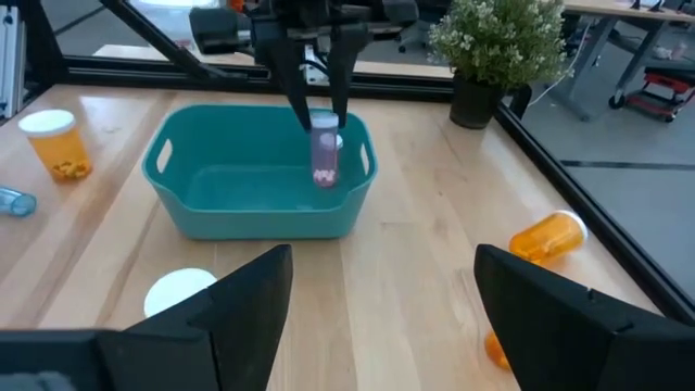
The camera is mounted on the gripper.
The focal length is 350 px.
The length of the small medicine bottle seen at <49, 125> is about 73mm.
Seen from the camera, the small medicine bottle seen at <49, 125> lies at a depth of 348mm.
